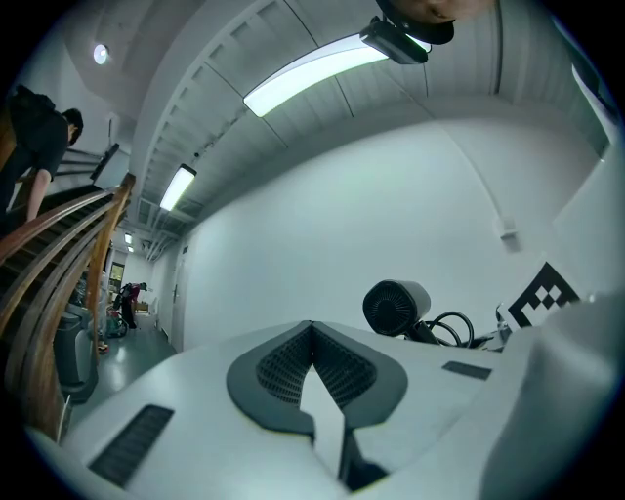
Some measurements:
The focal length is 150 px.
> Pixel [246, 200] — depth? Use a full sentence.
The distance between the camera and pixel [246, 200] comes out to 150 centimeters.
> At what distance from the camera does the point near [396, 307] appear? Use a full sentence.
The point near [396, 307] is at a depth of 15 centimeters.
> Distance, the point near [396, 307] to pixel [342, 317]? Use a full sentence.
Between the point near [396, 307] and pixel [342, 317], the distance is 58 centimeters.
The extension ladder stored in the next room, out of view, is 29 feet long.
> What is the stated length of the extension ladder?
The extension ladder is stated to be 29 feet long.
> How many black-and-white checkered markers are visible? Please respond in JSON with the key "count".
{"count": 1}
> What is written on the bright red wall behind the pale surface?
The wall is white, with no visible writing.
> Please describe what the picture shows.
The picture is a fisheye view of a white-walled indoor space with a dark gripper over a pale surface, a black-and-white patterned marker to the right, and a person on a staircase with wooden rails to the left.
